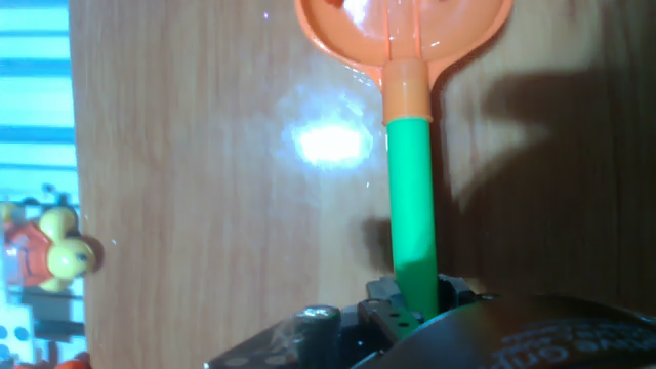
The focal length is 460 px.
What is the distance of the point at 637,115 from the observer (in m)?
0.26

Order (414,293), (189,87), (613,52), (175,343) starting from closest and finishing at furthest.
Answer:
(414,293) < (613,52) < (189,87) < (175,343)

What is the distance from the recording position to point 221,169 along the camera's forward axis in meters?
0.30

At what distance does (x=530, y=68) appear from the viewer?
264mm

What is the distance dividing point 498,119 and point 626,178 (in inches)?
3.09

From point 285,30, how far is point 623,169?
0.21m

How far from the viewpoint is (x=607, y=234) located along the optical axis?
269 millimetres

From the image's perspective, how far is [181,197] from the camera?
304 mm

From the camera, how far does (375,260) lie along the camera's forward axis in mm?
291

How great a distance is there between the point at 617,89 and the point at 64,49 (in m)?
0.34

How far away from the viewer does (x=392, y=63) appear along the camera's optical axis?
196mm

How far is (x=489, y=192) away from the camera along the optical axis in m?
0.28

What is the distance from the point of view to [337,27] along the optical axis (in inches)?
8.60

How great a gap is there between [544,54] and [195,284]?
0.844ft

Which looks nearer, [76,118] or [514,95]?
[514,95]

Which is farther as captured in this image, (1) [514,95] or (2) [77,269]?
(2) [77,269]

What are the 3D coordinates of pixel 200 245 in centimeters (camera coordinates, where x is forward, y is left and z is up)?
(30.7, 8.9, -3.8)

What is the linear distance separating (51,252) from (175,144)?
105 millimetres

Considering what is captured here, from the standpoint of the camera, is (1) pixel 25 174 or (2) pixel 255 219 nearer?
(2) pixel 255 219

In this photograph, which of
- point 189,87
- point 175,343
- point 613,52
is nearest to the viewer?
point 613,52

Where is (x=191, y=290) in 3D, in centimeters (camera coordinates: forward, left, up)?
(31.2, 9.6, -6.9)

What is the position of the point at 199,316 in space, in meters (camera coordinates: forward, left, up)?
(0.313, 0.091, -0.086)

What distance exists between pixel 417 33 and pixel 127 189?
0.21m
